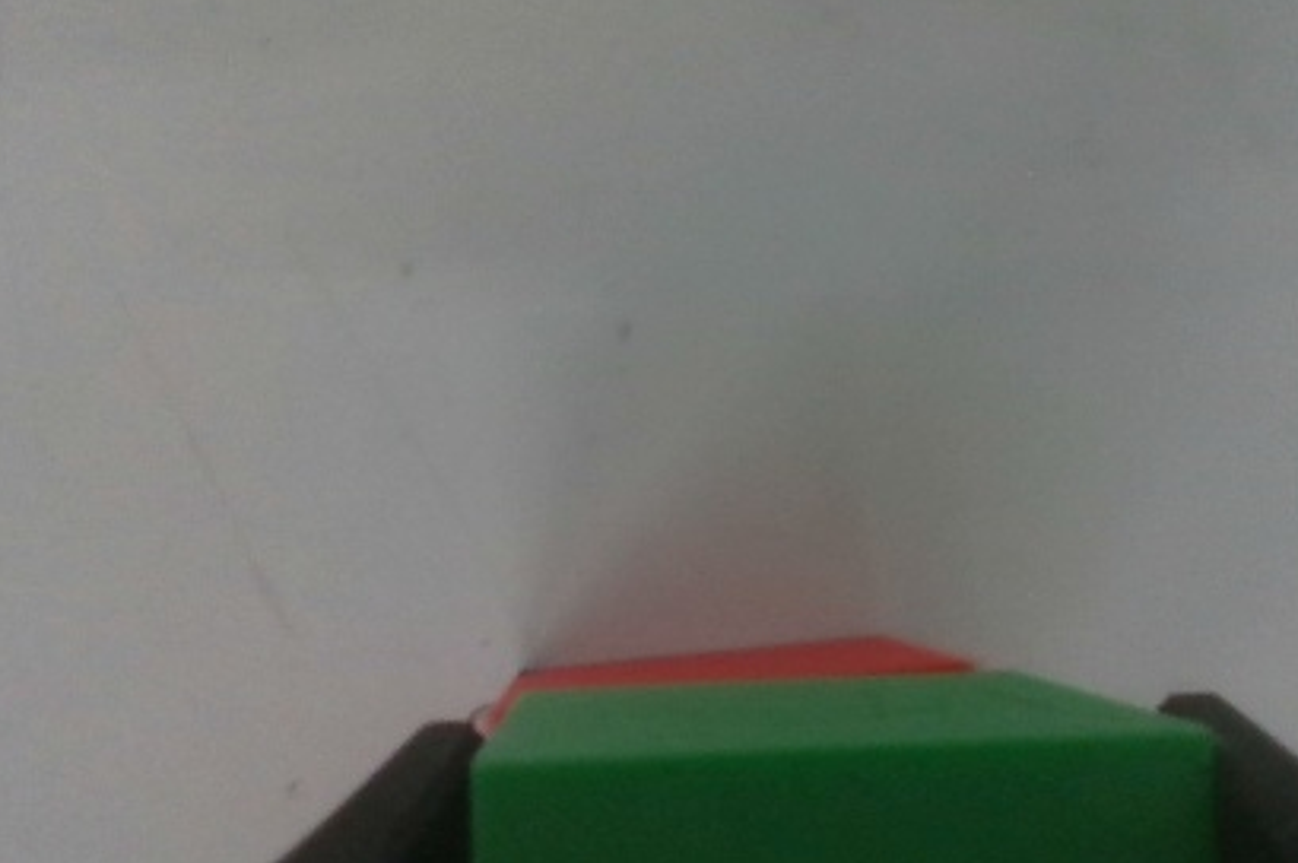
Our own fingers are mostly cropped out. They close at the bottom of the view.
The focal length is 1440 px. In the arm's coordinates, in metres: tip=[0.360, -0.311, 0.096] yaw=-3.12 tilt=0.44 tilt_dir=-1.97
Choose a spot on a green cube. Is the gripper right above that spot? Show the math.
Green cube: at (855, 851)
Where the gripper would land: (820, 832)
Error right in the image ≈ -0.002 m
Error up in the image ≈ 0.003 m
Image right, in the arm's axes = (cos(yaw), sin(yaw)) = (cos(-3.12), sin(-3.12)) = (-1.000, -0.022)
Image up, in the arm's axes = (-sin(yaw), cos(yaw)) = (0.022, -1.000)
Move = error right × image right + error up × image up = -0.002 × (-1.000, -0.022) + 0.003 × (0.022, -1.000) = (0.002, -0.003) m
Goal = tip + move = (0.360, -0.311) + (0.002, -0.003) = (0.362, -0.314) m
Length of the move = √(0.002² + (-0.003)²) = 0.004 m
Lined up (within 0.02 m)? 0.004 < 0.02, so yes
